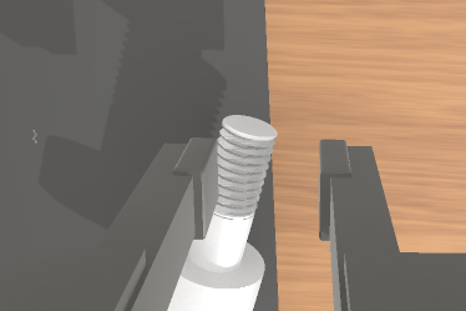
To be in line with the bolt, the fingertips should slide 15 millimeters left.
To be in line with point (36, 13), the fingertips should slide 67 millimeters left.
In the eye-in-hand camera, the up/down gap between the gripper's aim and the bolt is 29 millimeters down.
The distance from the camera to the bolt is 172 millimeters.
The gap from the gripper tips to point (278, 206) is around 39 millimeters.
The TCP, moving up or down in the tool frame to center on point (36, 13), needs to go 36 millimeters up.
